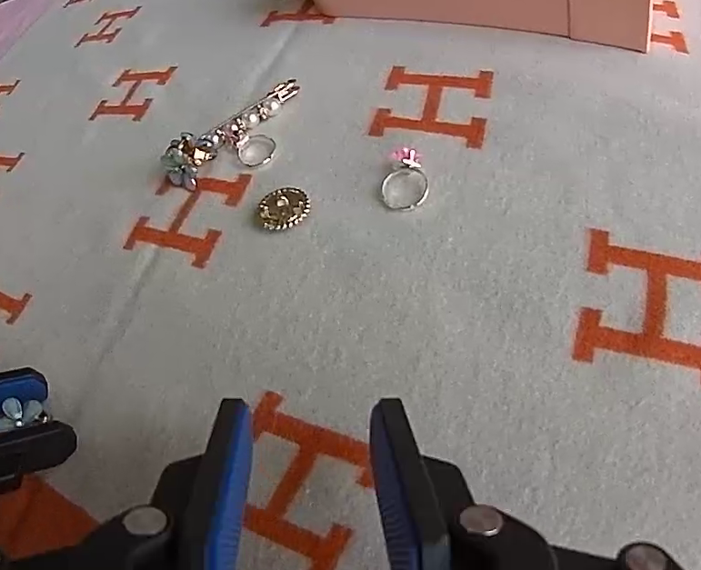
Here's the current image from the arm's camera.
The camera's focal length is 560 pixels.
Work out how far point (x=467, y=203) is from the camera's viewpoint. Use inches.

around 7.1 inches

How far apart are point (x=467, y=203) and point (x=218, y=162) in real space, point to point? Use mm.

around 107 millimetres

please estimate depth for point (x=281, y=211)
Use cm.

around 19.6 centimetres

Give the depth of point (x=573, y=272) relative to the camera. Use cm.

around 15.8 centimetres

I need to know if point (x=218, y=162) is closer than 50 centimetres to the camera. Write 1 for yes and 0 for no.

1

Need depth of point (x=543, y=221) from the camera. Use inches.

around 6.7 inches

